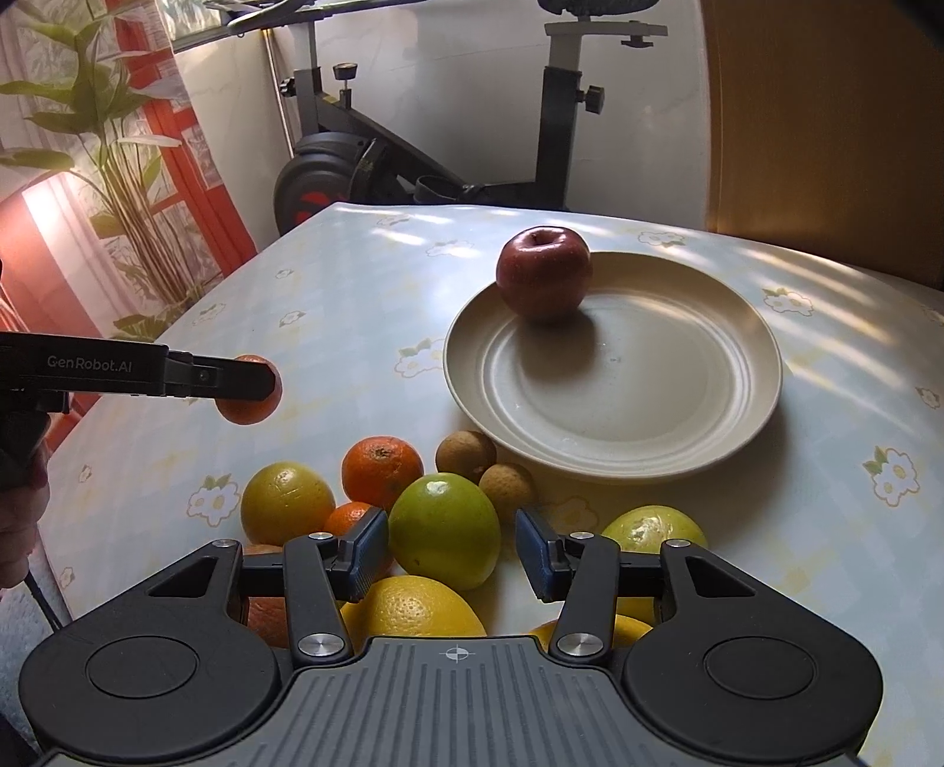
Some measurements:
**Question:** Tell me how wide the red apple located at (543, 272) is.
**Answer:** about 60 mm

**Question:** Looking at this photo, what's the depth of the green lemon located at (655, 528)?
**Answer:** about 141 mm

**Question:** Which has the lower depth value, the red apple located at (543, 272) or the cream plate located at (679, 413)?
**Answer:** the cream plate

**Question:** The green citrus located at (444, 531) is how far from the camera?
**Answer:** about 139 mm

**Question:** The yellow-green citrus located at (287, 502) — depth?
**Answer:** about 187 mm

